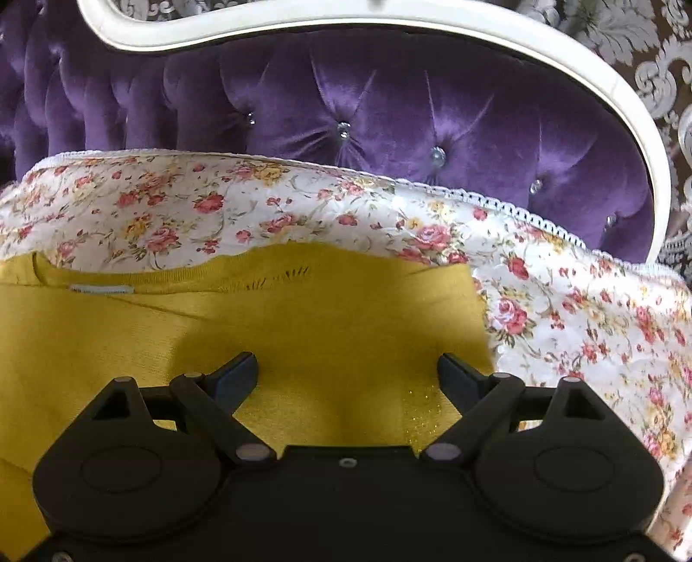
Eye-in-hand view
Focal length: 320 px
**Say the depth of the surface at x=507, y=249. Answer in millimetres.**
239

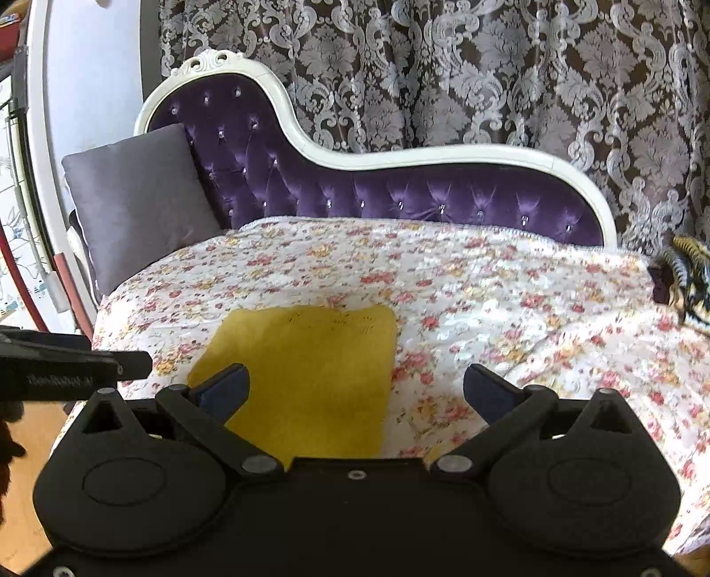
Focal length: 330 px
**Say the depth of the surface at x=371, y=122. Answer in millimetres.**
758

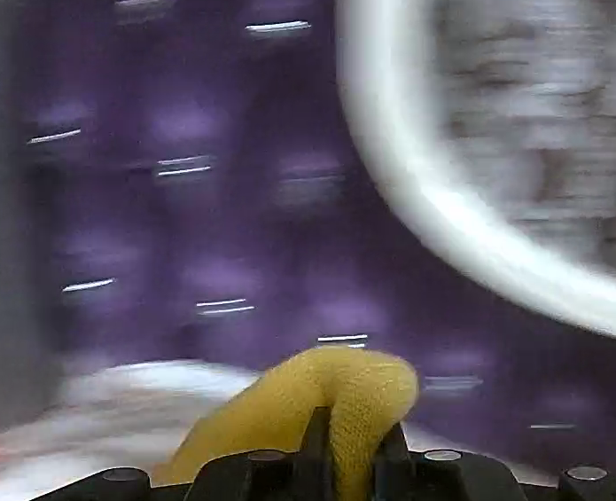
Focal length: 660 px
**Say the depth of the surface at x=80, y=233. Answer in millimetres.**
513

